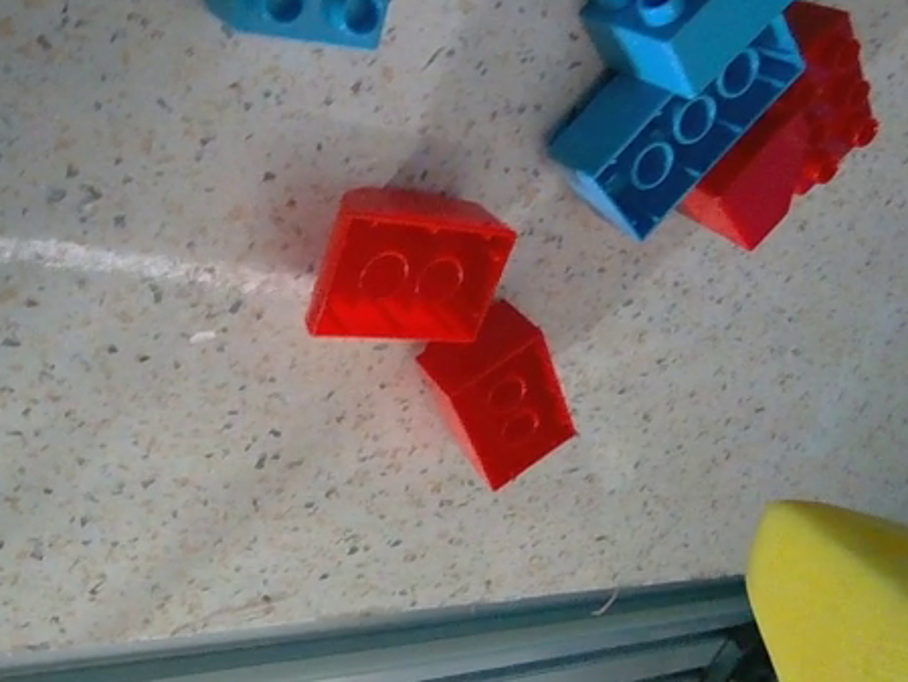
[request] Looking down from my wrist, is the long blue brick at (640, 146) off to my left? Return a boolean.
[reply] False
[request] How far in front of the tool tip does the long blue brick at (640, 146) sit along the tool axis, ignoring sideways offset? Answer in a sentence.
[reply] Counting only the direction the gripper points, the long blue brick at (640, 146) is ahead of the jaw tips by 0.124 m.
